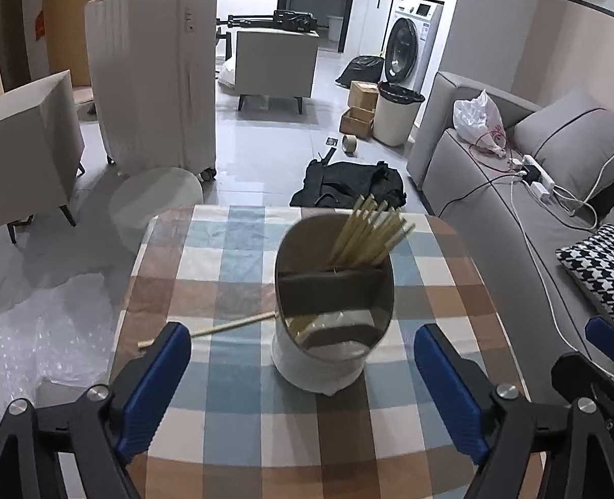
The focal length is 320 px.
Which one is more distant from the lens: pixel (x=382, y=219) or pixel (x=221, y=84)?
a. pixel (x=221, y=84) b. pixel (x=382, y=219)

a.

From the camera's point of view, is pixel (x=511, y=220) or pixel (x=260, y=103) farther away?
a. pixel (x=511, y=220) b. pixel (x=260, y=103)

b.

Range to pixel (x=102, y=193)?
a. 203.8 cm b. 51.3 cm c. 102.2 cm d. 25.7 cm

c.

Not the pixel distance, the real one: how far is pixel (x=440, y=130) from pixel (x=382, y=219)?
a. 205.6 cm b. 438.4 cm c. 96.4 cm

c.

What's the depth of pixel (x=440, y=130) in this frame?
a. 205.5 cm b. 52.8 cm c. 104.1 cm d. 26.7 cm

c.

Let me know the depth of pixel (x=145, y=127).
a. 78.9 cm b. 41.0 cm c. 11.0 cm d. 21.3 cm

a.

